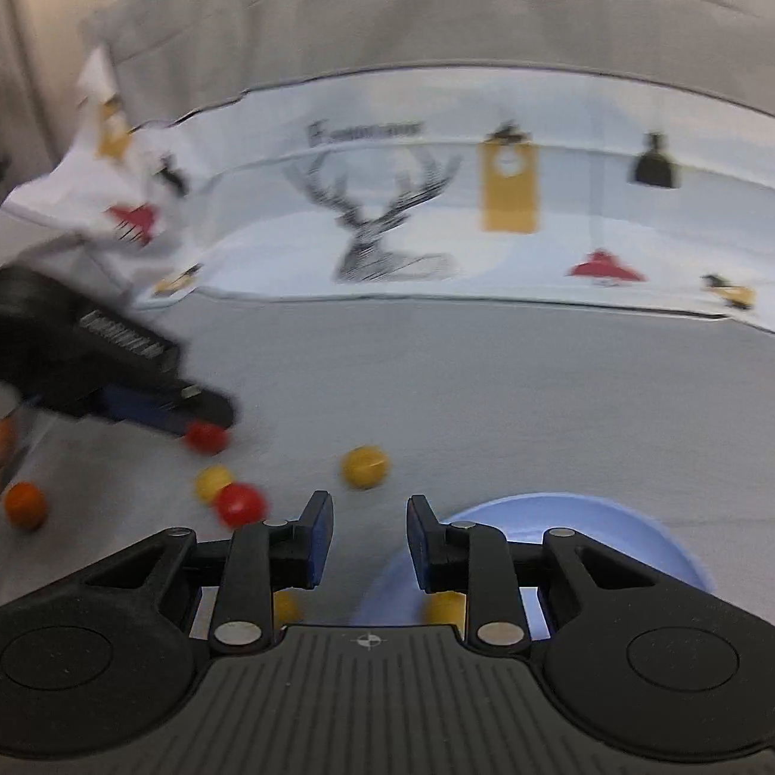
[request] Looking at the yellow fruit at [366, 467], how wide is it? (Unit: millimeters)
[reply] approximately 31 mm
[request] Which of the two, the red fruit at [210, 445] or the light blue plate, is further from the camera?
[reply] the red fruit
